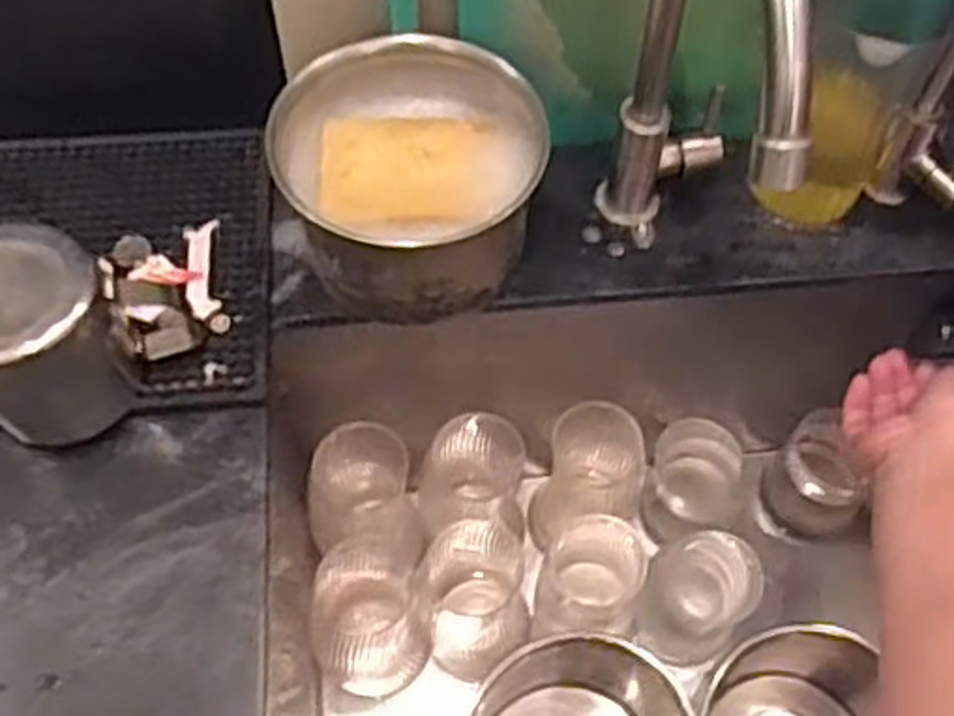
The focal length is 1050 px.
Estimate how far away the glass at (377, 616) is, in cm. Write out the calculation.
Endpoints: (371, 535), (372, 700)
True size ≈ 11.8 cm
Apparent size = √((372 − 371)² + (700 − 535)²) = 165 px
Depth = focal length × true size ÷ apparent size = 1050 × 11.8 ÷ 165 = 75.1 cm
